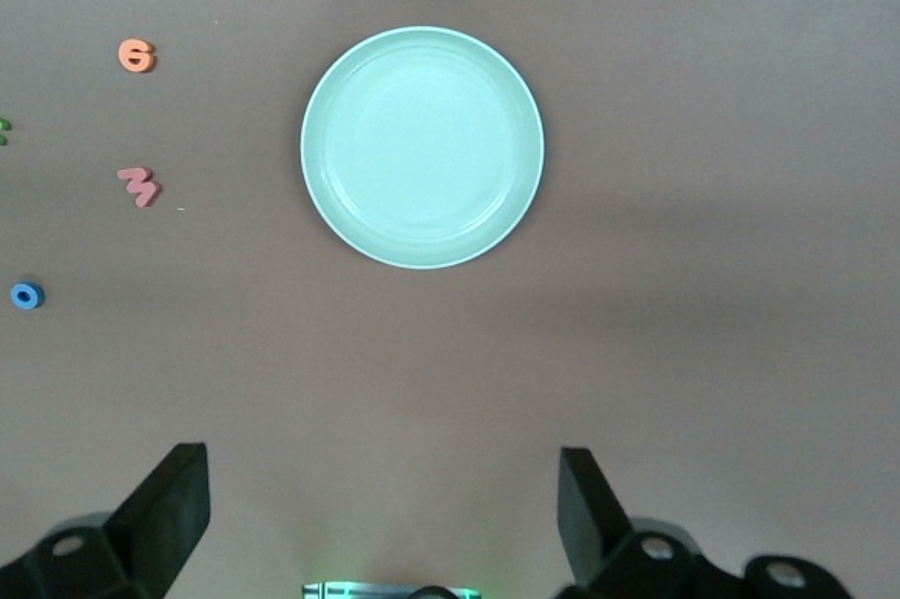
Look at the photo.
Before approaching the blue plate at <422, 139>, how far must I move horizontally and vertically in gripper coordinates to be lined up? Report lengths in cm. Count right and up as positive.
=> 0.9, 10.7
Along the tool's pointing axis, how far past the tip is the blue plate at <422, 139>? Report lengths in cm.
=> 35.6
